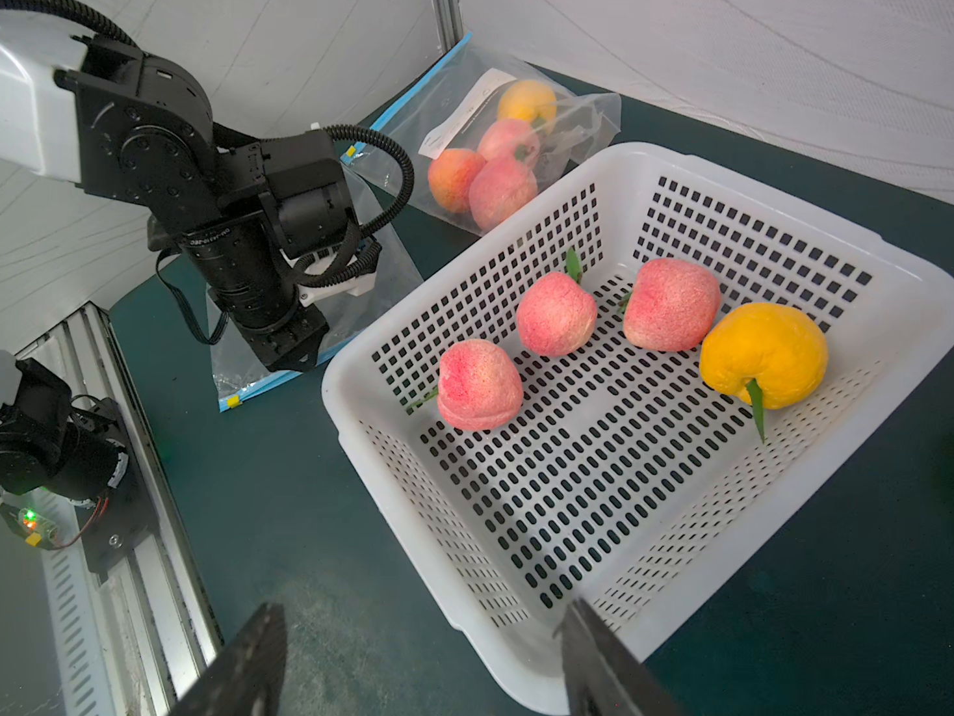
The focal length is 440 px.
the white perforated basket near 539,693 distance to camera: 8.5 inches.
the white perforated basket near 539,693 width, estimated: 14.0 inches.
